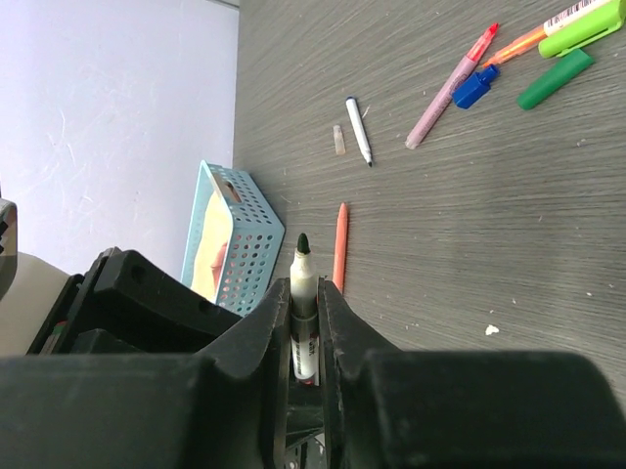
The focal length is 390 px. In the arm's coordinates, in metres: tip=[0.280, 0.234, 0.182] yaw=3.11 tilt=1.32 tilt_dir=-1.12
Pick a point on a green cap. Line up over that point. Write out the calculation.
Green cap: at (574, 63)
Going straight down, the gripper lands at: (546, 289)
Offset right in the image ≈ 0.036 m
Offset up in the image ≈ 0.124 m
Image right, in the arm's axes = (cos(yaw), sin(yaw)) = (cos(3.11), sin(3.11)) = (-1.000, 0.032)
Image up, in the arm's axes = (-sin(yaw), cos(yaw)) = (-0.032, -1.000)
Move = offset right * image right + offset up * image up = 0.036 * (-1.000, 0.032) + 0.124 * (-0.032, -1.000) = (-0.040, -0.123) m
Goal = tip + move = (0.280, 0.234) + (-0.040, -0.123) = (0.240, 0.111) m
Length of the move = sqrt((-0.040)^2 + (-0.123)^2) = 0.129 m
Lined up to begin with (within 0.02 m)? 0.129 >= 0.02, so no
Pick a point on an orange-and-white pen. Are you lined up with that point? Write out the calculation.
Orange-and-white pen: at (342, 220)
Going straight down, the gripper lands at: (546, 289)
Offset right in the image ≈ -0.200 m
Offset up in the image ≈ 0.079 m
Image right, in the arm's axes = (cos(yaw), sin(yaw)) = (cos(3.11), sin(3.11)) = (-1.000, 0.032)
Image up, in the arm's axes = (-sin(yaw), cos(yaw)) = (-0.032, -1.000)
Move = offset right * image right + offset up * image up = -0.200 * (-1.000, 0.032) + 0.079 * (-0.032, -1.000) = (0.197, -0.085) m
Goal = tip + move = (0.280, 0.234) + (0.197, -0.085) = (0.477, 0.149) m
Length of the move = sqrt(0.197^2 + (-0.085)^2) = 0.215 m
Lined up (within 0.02 m)? 0.215 >= 0.02, so no
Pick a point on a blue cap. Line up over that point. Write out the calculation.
Blue cap: at (470, 92)
Going straight down, the gripper lands at: (546, 289)
Offset right in the image ≈ -0.028 m
Offset up in the image ≈ 0.138 m
Image right, in the arm's axes = (cos(yaw), sin(yaw)) = (cos(3.11), sin(3.11)) = (-1.000, 0.032)
Image up, in the arm's axes = (-sin(yaw), cos(yaw)) = (-0.032, -1.000)
Move = offset right * image right + offset up * image up = -0.028 * (-1.000, 0.032) + 0.138 * (-0.032, -1.000) = (0.024, -0.139) m
Goal = tip + move = (0.280, 0.234) + (0.024, -0.139) = (0.304, 0.095) m
Length of the move = sqrt(0.024^2 + (-0.139)^2) = 0.141 m
Lined up to begin with (within 0.02 m)? 0.141 >= 0.02, so no
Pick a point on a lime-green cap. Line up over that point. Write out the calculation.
Lime-green cap: at (604, 20)
Going straight down, the gripper lands at: (546, 289)
Offset right in the image ≈ 0.052 m
Offset up in the image ≈ 0.139 m
Image right, in the arm's axes = (cos(yaw), sin(yaw)) = (cos(3.11), sin(3.11)) = (-1.000, 0.032)
Image up, in the arm's axes = (-sin(yaw), cos(yaw)) = (-0.032, -1.000)
Move = offset right * image right + offset up * image up = 0.052 * (-1.000, 0.032) + 0.139 * (-0.032, -1.000) = (-0.056, -0.137) m
Goal = tip + move = (0.280, 0.234) + (-0.056, -0.137) = (0.224, 0.097) m
Length of the move = sqrt((-0.056)^2 + (-0.137)^2) = 0.148 m
Lined up to begin with (within 0.02 m)? 0.148 >= 0.02, so no
